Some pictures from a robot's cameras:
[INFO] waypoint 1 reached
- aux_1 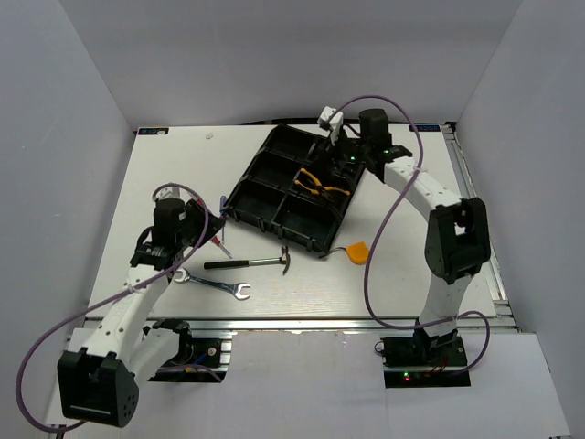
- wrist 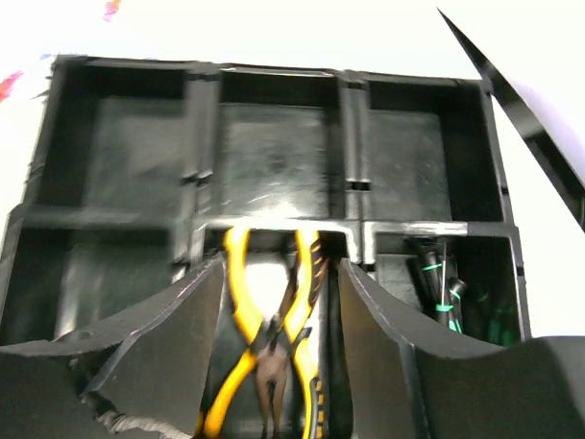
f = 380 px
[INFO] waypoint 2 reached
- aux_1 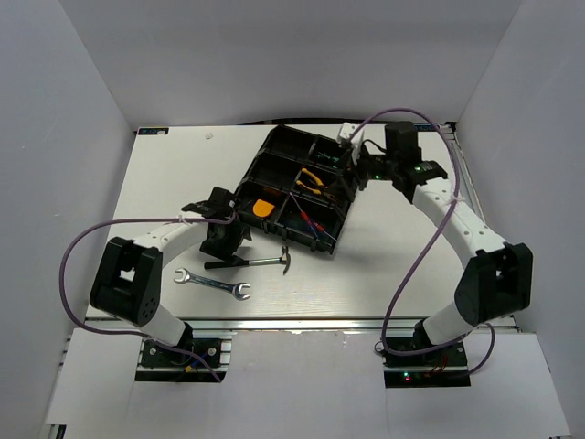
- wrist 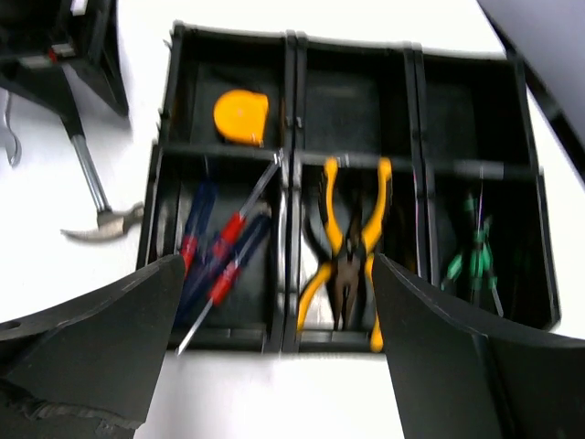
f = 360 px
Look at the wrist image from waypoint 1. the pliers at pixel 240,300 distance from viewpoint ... 0.257 metres
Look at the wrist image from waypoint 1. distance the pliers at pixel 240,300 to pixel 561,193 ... 0.364 metres
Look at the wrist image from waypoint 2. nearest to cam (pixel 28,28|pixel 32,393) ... Pixel 32,393
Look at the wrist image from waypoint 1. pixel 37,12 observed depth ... 0.402 metres
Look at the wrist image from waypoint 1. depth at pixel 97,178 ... 0.348 metres
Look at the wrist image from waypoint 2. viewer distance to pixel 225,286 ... 0.322 metres
